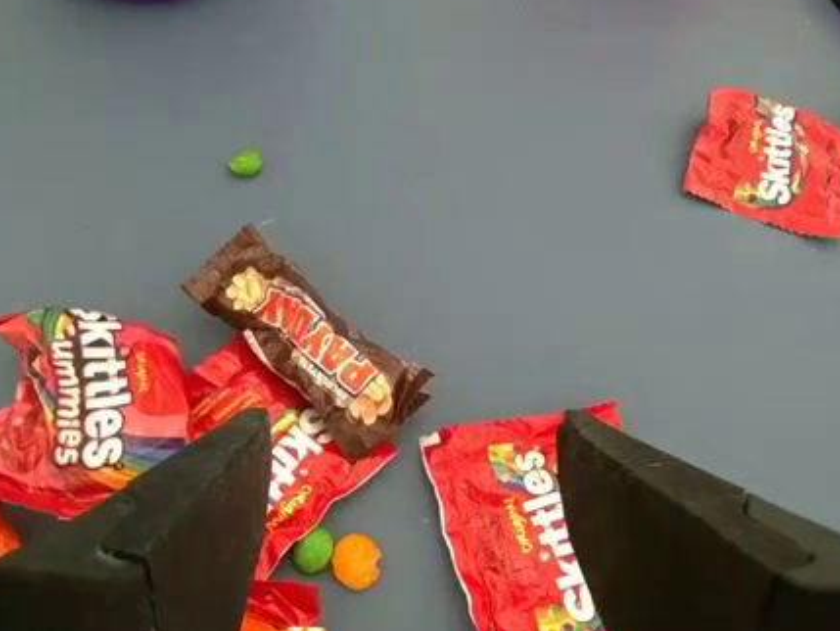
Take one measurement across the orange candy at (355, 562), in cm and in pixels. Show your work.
Real size ≈ 1.6 cm
Edge pixels: (353, 589), (358, 534)
Size in the image = √((358 − 353)² + (589 − 534)²) = 55 px
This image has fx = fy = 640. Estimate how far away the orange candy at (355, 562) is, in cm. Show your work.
Distance = focal length × real size ÷ size in the image = 640 × 1.6 ÷ 55 = 18.6 cm
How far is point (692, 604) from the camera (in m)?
0.070
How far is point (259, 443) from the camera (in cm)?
9.2
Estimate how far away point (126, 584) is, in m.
0.052
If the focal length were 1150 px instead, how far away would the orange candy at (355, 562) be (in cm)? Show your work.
Distance = focal length × real size ÷ size in the image = 1150 × 1.6 ÷ 55 = 33.5 cm
